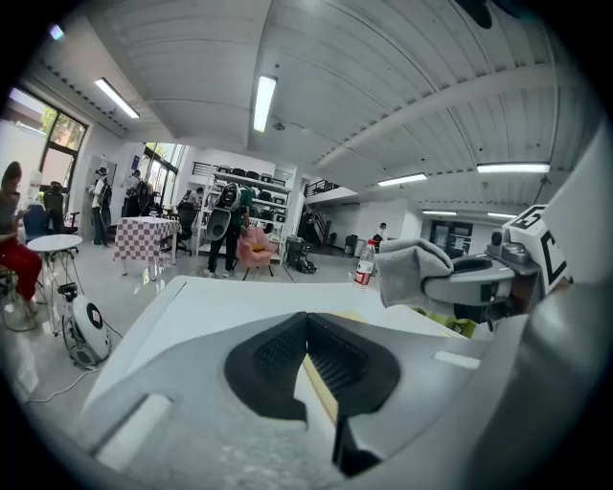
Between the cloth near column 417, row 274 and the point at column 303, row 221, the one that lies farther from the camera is the point at column 303, row 221.
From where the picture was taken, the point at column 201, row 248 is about 3.14 meters away.
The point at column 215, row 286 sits 0.41 meters from the camera.
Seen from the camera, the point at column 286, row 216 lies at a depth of 3.82 meters.
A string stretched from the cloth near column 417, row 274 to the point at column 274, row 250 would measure 2.66 meters.
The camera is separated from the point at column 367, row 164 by 3.29 meters.
